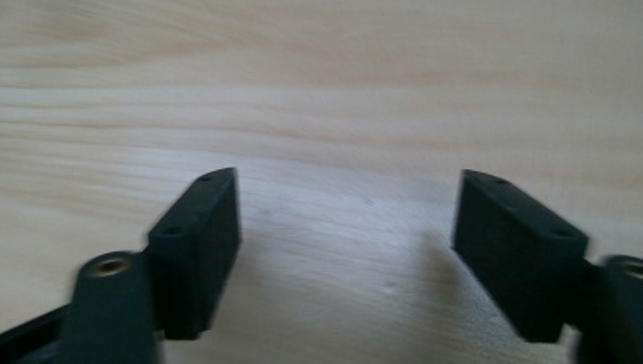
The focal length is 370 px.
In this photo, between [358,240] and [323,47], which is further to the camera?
[323,47]

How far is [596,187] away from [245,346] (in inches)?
5.49

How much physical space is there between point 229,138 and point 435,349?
0.332 feet

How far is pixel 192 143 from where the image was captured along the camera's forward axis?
5.41 inches

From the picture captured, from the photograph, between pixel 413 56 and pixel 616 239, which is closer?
pixel 616 239

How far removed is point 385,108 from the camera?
15.2 centimetres

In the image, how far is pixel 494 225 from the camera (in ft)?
0.270

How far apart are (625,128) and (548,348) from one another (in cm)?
11.0

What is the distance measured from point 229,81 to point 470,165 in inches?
4.08

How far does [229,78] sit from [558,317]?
138 millimetres

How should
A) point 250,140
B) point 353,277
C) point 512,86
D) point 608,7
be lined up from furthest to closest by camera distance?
point 608,7 > point 512,86 > point 250,140 > point 353,277

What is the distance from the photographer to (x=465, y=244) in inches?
3.67

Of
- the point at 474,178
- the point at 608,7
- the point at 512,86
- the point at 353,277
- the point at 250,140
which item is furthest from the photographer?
the point at 608,7

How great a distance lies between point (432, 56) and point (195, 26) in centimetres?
11.0

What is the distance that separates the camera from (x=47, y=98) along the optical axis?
0.468 feet

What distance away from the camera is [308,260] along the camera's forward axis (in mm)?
118

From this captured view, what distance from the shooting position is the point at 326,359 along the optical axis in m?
0.107

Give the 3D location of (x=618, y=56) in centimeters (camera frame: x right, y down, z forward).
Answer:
(14.4, -6.1, 17.7)

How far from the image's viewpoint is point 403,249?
0.124m

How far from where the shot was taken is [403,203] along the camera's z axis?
0.433 ft

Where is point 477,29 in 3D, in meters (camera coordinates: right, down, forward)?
(0.077, -0.075, 0.180)

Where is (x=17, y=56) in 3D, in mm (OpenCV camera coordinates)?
(-130, -54, 153)

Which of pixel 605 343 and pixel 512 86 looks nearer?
pixel 605 343
